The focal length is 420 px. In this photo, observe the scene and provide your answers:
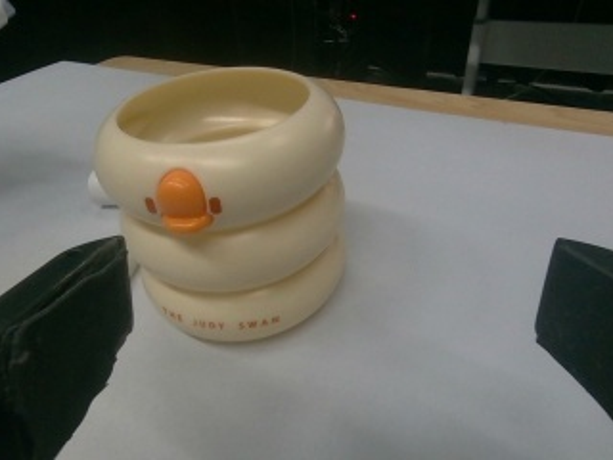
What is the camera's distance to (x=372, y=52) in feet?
6.238

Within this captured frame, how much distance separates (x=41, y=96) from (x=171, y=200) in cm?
46.5

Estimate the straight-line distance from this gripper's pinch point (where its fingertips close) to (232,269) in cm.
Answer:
5.6

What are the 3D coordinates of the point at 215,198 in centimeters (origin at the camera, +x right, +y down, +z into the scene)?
(-3.0, -1.0, 13.6)

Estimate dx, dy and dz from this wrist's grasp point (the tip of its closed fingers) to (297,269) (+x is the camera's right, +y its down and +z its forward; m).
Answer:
(-0.008, 0.010, 0.058)

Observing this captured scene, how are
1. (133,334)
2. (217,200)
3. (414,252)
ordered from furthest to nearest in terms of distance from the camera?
(414,252)
(133,334)
(217,200)

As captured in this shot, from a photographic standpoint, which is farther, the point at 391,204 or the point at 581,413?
the point at 391,204

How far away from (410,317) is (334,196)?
7.2 centimetres

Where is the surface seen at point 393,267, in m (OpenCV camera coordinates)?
(0.047, 0.020, 0.227)

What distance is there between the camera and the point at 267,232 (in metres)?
0.155

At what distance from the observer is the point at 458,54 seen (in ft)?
5.454

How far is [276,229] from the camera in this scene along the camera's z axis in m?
0.156

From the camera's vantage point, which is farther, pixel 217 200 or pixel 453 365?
pixel 453 365

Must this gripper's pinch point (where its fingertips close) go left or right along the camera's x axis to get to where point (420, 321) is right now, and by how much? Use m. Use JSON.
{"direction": "right", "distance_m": 0.049}

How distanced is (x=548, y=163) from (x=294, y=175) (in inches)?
9.22

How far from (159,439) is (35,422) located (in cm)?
11.6

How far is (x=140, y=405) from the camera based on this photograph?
0.172 metres

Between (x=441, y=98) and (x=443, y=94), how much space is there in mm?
12

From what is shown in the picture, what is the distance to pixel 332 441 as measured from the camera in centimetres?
15.8

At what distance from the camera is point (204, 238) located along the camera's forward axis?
0.497 ft

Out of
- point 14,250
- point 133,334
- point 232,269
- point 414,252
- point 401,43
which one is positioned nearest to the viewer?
point 232,269

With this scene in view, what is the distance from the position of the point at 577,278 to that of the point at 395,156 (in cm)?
25.3

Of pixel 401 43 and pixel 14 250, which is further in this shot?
pixel 401 43

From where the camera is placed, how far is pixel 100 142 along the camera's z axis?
153 millimetres

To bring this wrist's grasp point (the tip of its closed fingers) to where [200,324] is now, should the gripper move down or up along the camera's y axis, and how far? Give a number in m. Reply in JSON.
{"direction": "down", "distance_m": 0.035}

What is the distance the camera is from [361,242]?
0.245m

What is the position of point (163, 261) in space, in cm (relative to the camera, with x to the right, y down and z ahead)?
(-5.6, 1.2, 16.1)
